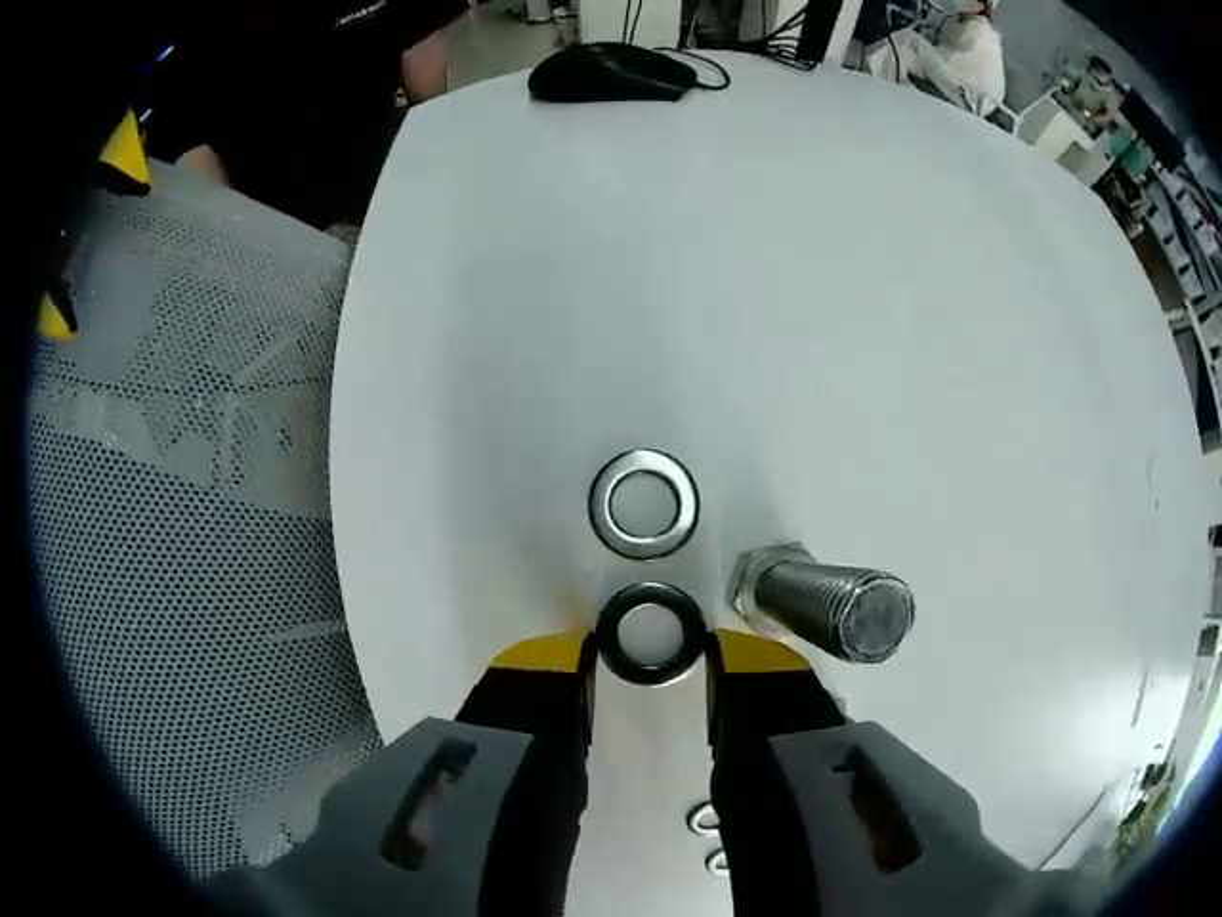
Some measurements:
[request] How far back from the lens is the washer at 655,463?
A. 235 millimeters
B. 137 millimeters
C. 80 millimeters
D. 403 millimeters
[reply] B
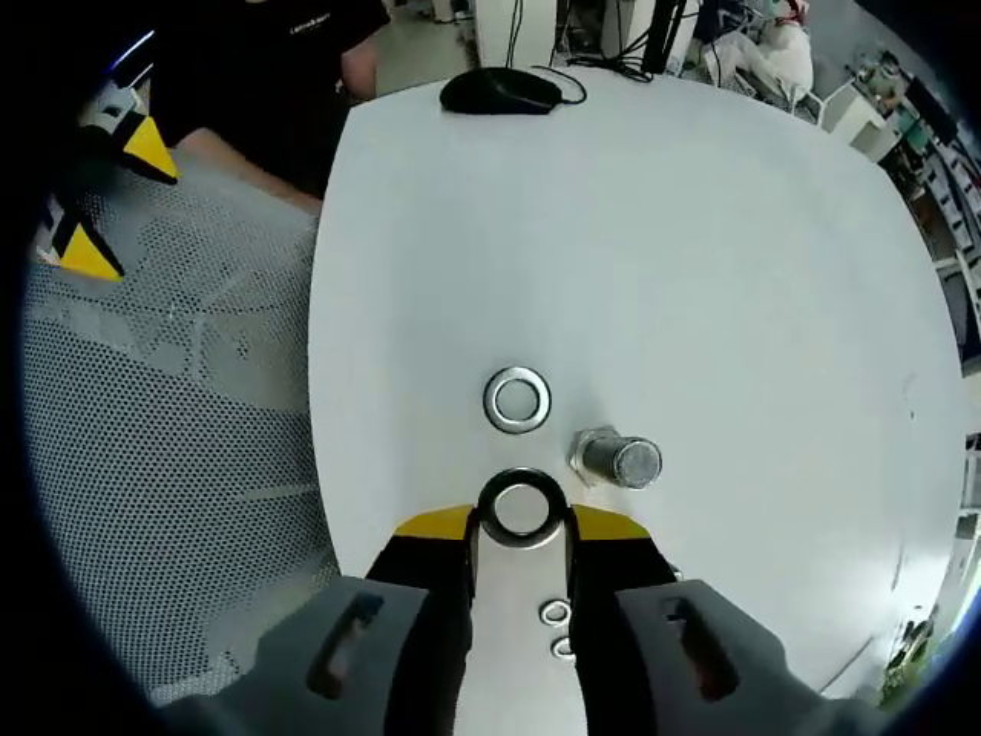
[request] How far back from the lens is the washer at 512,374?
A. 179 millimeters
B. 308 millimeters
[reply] A
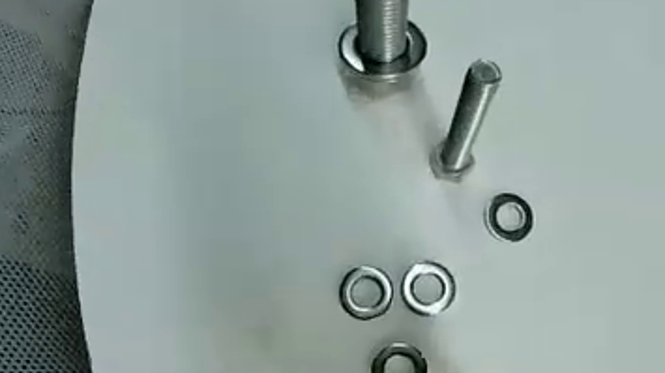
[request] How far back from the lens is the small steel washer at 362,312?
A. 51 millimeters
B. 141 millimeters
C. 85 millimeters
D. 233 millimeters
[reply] B
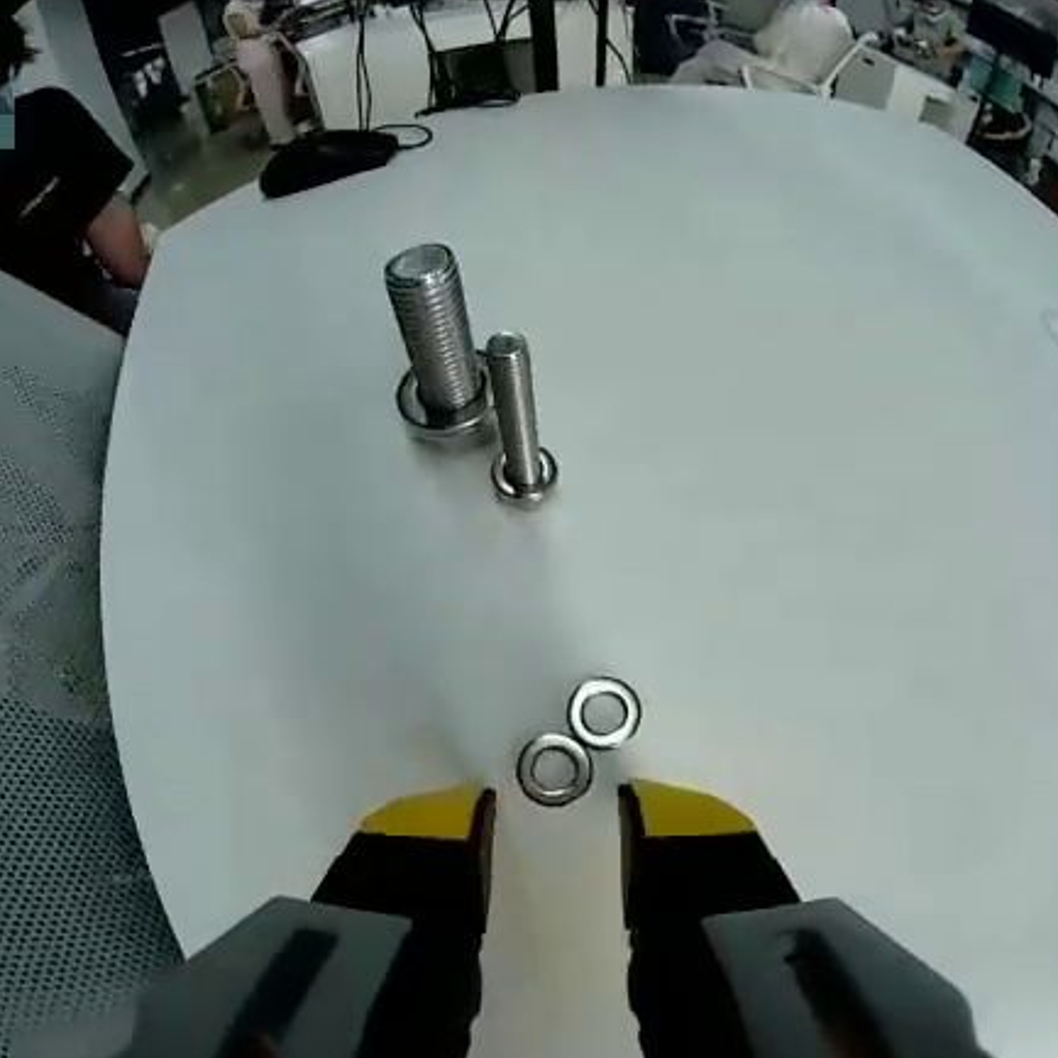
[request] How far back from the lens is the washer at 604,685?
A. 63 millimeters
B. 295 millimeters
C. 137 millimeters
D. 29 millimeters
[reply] C
